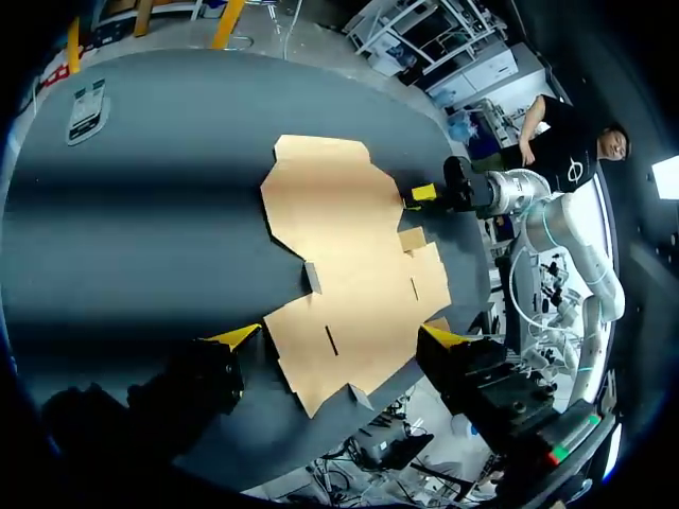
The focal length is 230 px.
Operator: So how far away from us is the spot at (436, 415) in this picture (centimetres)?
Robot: about 156.4 centimeters
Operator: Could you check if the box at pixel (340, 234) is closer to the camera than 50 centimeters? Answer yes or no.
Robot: yes
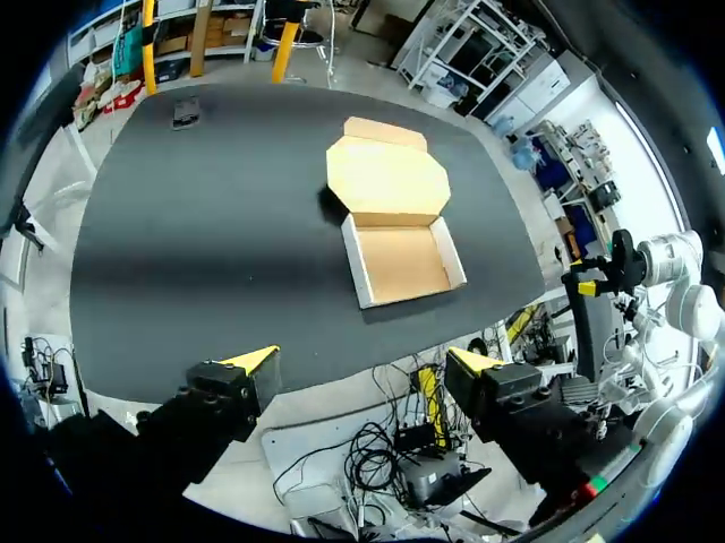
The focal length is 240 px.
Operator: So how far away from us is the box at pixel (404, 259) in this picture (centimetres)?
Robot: about 41.6 centimeters
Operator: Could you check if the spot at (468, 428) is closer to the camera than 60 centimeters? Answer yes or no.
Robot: no
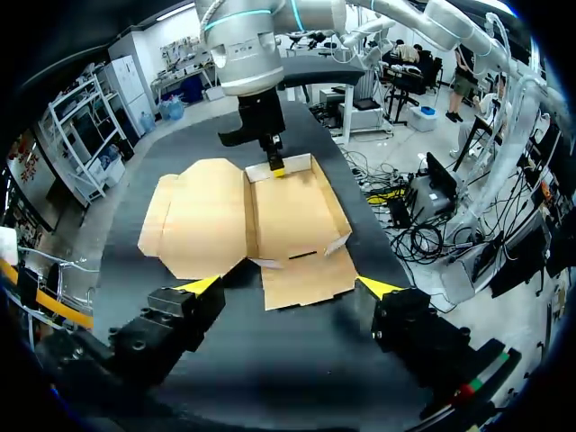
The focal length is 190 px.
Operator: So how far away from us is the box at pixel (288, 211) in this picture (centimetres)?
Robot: about 34.2 centimeters
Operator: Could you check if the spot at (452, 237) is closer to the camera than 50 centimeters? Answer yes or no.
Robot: no
